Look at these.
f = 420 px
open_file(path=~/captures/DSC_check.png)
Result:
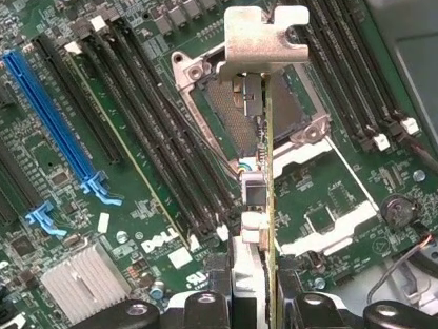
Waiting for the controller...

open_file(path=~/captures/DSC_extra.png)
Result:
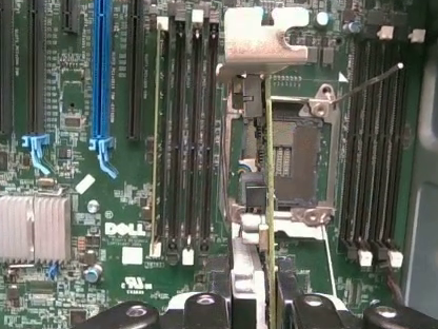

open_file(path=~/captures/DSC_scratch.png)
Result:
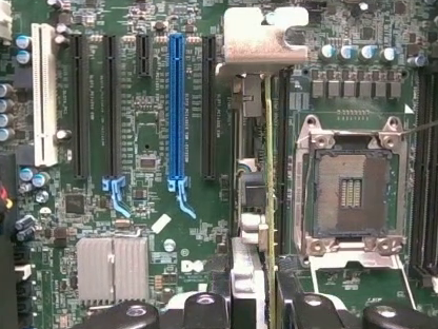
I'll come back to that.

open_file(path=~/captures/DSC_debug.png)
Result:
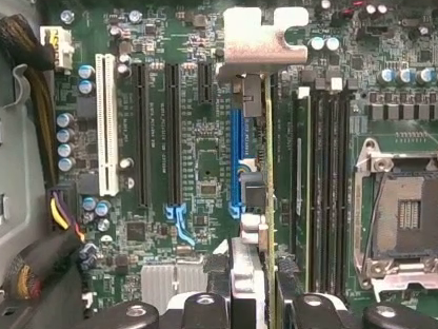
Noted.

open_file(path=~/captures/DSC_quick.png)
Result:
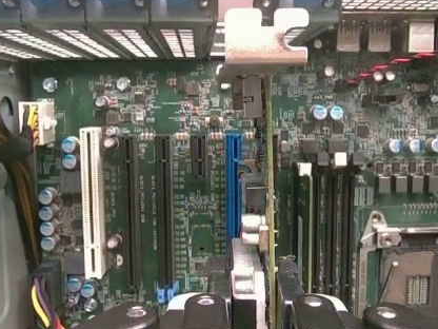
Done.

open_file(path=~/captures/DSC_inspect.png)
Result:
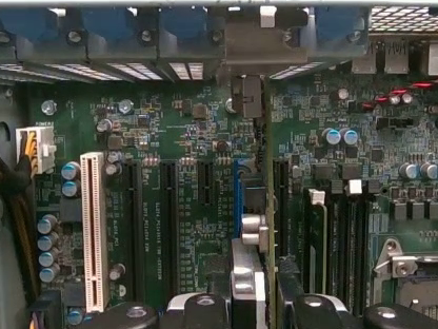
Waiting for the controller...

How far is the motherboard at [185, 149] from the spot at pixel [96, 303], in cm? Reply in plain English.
The Euclidean distance from the motherboard at [185, 149] to the spot at pixel [96, 303] measures 10 centimetres.
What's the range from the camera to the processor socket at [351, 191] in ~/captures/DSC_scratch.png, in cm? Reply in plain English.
Measured from the camera, the processor socket at [351, 191] in ~/captures/DSC_scratch.png is 28 centimetres away.
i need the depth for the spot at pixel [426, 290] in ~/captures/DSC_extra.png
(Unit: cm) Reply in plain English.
The spot at pixel [426, 290] in ~/captures/DSC_extra.png lies at roughly 26 centimetres from the camera.
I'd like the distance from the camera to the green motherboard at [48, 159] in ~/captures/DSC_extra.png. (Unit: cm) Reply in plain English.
The distance between the camera and the green motherboard at [48, 159] in ~/captures/DSC_extra.png comes out to 27 centimetres.
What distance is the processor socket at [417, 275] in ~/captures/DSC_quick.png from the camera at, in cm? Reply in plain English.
Looking through the camera, the processor socket at [417, 275] in ~/captures/DSC_quick.png is about 26 centimetres away.
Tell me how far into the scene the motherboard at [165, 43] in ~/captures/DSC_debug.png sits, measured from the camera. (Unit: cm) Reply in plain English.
Along the camera's viewing axis, the motherboard at [165, 43] in ~/captures/DSC_debug.png is 26 centimetres out.
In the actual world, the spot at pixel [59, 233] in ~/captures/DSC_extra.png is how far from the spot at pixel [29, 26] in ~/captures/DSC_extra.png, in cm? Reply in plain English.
The segment joining the spot at pixel [59, 233] in ~/captures/DSC_extra.png and the spot at pixel [29, 26] in ~/captures/DSC_extra.png has a length of 13 centimetres.
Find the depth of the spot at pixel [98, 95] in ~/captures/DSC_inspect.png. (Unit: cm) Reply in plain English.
Judging by eye, the spot at pixel [98, 95] in ~/captures/DSC_inspect.png is 23 centimetres from the camera.
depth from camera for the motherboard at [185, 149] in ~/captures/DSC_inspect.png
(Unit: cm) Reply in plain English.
Looking through the camera, the motherboard at [185, 149] in ~/captures/DSC_inspect.png is about 23 centimetres away.
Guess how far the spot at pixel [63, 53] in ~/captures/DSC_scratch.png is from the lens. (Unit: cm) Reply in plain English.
The spot at pixel [63, 53] in ~/captures/DSC_scratch.png appears at a camera distance of 26 centimetres.
